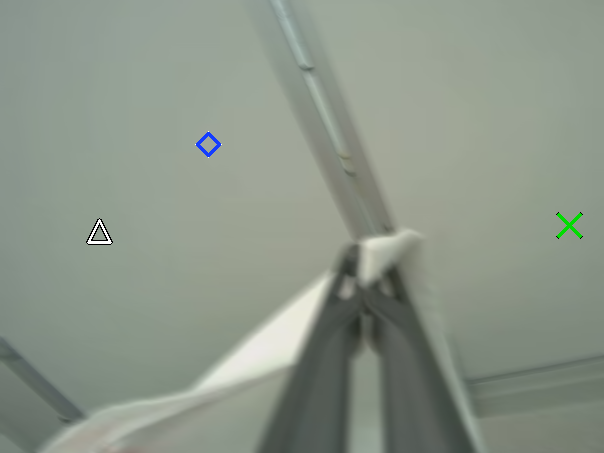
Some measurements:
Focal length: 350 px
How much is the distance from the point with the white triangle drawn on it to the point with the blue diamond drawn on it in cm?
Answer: 27.0 centimetres
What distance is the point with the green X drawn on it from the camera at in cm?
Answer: 44.4 centimetres
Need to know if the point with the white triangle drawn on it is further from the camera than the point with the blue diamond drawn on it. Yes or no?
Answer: Yes
